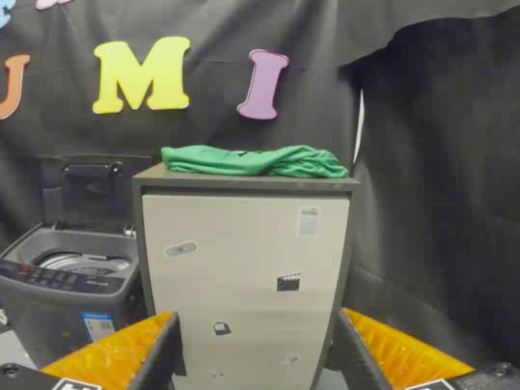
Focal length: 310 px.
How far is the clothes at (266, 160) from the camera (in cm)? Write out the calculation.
True size ≈ 33.1 cm
Endpoints: (161, 158), (338, 162)
Size in pixels = √((338 − 161)² + (162 − 158)²) = 177 px
Depth = focal length × true size / size in pixels = 310 × 33.1 / 177 = 58.0 cm
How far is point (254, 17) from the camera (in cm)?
99.2
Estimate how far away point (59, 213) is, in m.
0.767
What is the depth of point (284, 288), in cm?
55.0
